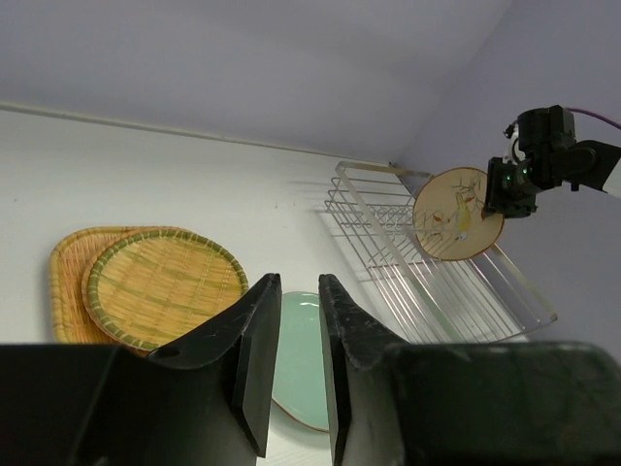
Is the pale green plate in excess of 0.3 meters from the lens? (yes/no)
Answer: Yes.
